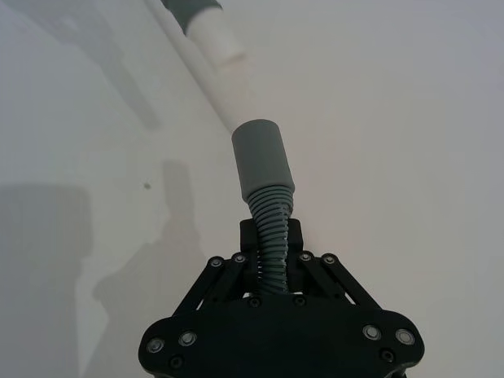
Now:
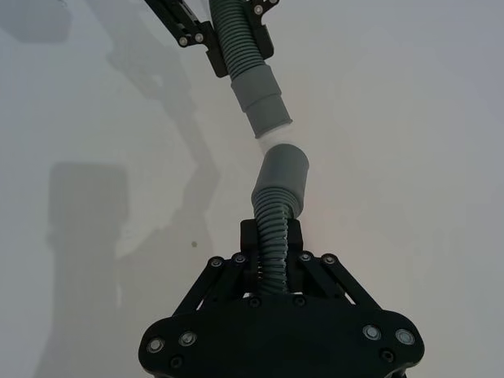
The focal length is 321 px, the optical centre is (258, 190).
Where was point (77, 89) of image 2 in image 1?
out of view
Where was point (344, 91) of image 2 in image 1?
[266, 7]
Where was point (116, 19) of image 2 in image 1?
out of view
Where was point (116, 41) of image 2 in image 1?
out of view
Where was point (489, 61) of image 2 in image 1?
out of view
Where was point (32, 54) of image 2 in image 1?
out of view
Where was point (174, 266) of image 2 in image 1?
[116, 203]
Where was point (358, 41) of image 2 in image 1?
out of view
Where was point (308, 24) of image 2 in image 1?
out of view
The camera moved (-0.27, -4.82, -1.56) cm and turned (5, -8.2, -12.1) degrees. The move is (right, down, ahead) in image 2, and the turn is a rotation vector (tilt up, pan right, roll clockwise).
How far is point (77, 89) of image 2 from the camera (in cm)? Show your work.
Match in image 1: out of view, so can't triangulate
Estimated depth ≈ 25.9 cm
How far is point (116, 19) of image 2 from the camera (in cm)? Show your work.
Match in image 1: out of view, so can't triangulate
Estimated depth ≈ 30.3 cm
